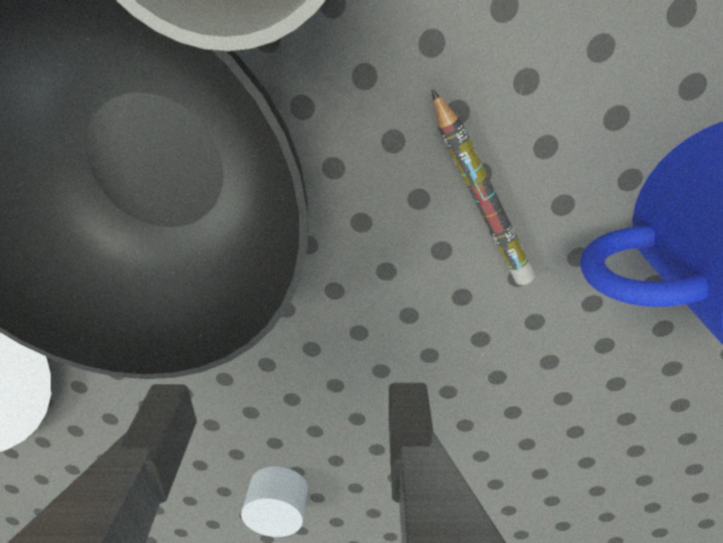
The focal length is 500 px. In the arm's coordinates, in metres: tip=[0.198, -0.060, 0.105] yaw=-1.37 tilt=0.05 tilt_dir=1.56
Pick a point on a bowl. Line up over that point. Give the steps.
Bowl: pixel (139, 195)
Going straight down, the gripper lands at: (342, 193)
Gap right in the picture ~ -0.103 m
Gap up in the picture ~ 0.000 m
Picture right, in the arm's axes = (cos(yaw), sin(yaw)) = (cos(-1.37), sin(-1.37)) = (0.199, -0.980)
Picture up, in the arm's axes = (-sin(yaw), cos(yaw)) = (0.980, 0.199)
Move = gap right * picture right + gap up * picture up = -0.103 * (0.199, -0.980) + 0.000 * (0.980, 0.199) = (-0.020, 0.101) m
Target = tip + move = (0.198, -0.060) + (-0.020, 0.101) = (0.178, 0.041) m
Length of the move = sqrt((-0.020)**2 + 0.101**2) = 0.103 m
Lined up to begin with (within 0.02 m)? 0.103 >= 0.02, so no
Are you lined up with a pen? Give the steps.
Pen: pixel (482, 191)
Going straight down, the gripper lands at: (342, 193)
Gap right in the picture ~ 0.067 m
Gap up in the picture ~ 0.006 m
Picture right, in the arm's axes = (cos(yaw), sin(yaw)) = (cos(-1.37), sin(-1.37)) = (0.199, -0.980)
Picture up, in the arm's axes = (-sin(yaw), cos(yaw)) = (0.980, 0.199)
Move = gap right * picture right + gap up * picture up = 0.067 * (0.199, -0.980) + 0.006 * (0.980, 0.199) = (0.019, -0.064) m
Target = tip + move = (0.198, -0.060) + (0.019, -0.064) = (0.217, -0.124) m
Length of the move = sqrt(0.019**2 + (-0.064)**2) = 0.067 m
Lined up (within 0.02 m)? 0.067 >= 0.02, so no
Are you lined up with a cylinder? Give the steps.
Cylinder: pixel (275, 502)
Going straight down, the gripper lands at: (342, 193)
Gap right in the picture ~ -0.051 m
Gap up in the picture ~ -0.210 m
Picture right, in the arm's axes = (cos(yaw), sin(yaw)) = (cos(-1.37), sin(-1.37)) = (0.199, -0.980)
Picture up, in the arm's axes = (-sin(yaw), cos(yaw)) = (0.980, 0.199)
Move = gap right * picture right + gap up * picture up = -0.051 * (0.199, -0.980) + (-0.210) * (0.980, 0.199) = (-0.216, 0.008) m
Target = tip + move = (0.198, -0.060) + (-0.216, 0.008) = (-0.018, -0.052) m
Length of the move = sqrt((-0.216)**2 + 0.008**2) = 0.216 m
Lined up (within 0.02 m)? 0.216 >= 0.02, so no
